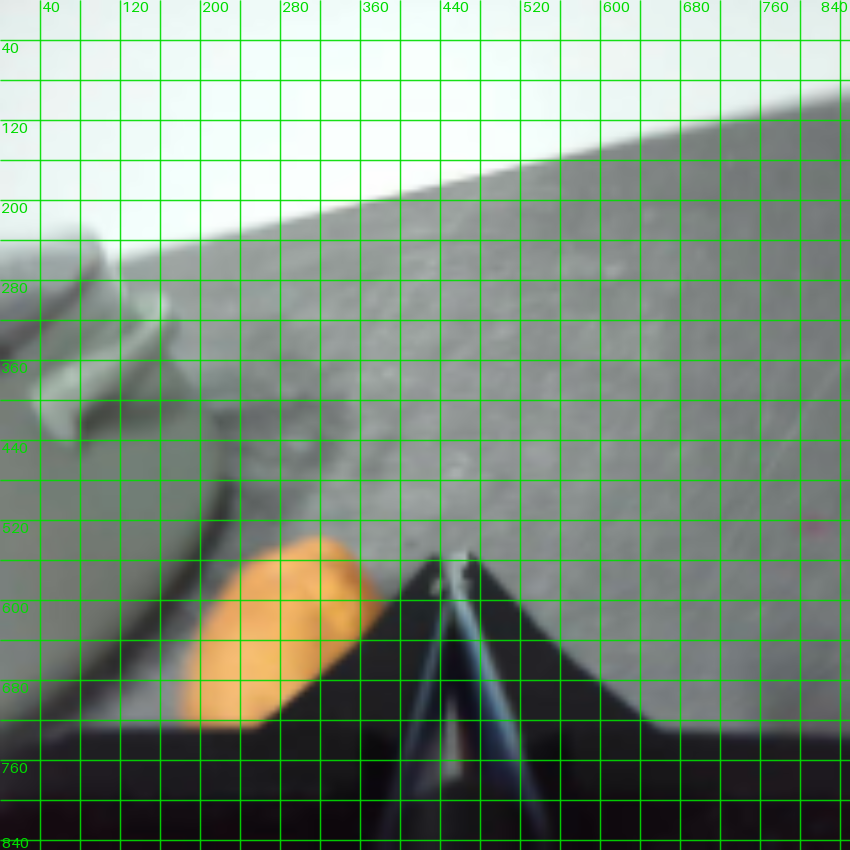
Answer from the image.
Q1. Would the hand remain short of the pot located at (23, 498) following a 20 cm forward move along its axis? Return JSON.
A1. {"answer": false}

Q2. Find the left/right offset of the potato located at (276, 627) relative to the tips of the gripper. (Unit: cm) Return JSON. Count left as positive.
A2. {"left_cm": 5}

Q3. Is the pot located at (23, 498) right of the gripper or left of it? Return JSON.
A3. {"answer": "left"}

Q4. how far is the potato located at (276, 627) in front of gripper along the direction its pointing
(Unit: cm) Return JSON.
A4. {"answer_cm": 10}

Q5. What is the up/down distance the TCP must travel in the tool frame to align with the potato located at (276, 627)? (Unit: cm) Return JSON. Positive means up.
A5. {"up_cm": -8}

